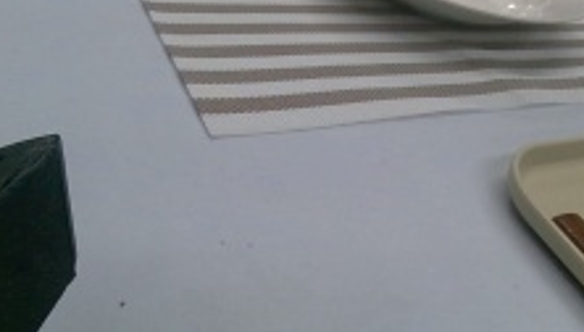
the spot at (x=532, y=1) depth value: 0.407 m
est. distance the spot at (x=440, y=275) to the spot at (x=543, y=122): 0.147 m
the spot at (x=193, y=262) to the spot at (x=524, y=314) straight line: 0.120 m
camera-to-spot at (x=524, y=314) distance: 0.208 m
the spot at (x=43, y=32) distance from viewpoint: 0.274 m
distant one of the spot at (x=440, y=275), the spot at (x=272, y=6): the spot at (x=272, y=6)
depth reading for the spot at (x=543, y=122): 0.316 m
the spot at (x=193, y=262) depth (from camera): 0.194 m
